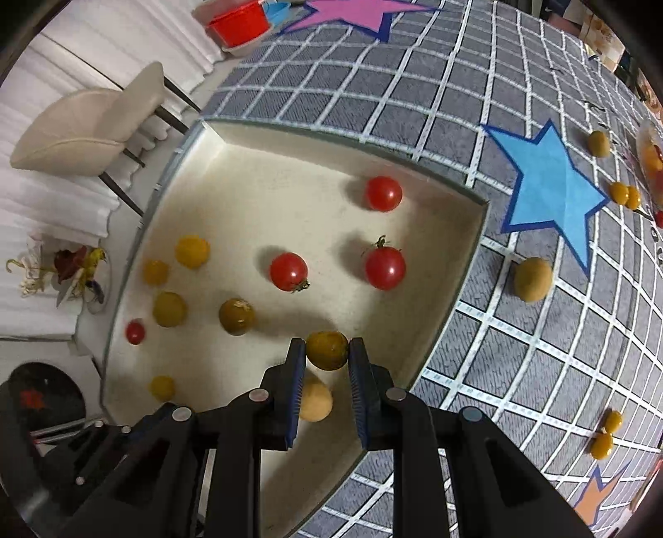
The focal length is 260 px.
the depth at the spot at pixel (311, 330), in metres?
~0.15 m.

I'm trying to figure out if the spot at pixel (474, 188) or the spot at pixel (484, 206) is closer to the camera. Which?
The spot at pixel (484, 206).

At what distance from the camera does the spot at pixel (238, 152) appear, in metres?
~0.18 m.

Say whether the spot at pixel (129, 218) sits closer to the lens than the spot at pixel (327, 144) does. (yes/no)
No.

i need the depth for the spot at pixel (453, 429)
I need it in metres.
~0.06 m.

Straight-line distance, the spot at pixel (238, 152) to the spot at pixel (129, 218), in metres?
~1.28 m.

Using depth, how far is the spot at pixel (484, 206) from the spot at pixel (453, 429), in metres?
~0.10 m.

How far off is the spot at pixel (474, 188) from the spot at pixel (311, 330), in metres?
~0.14 m.

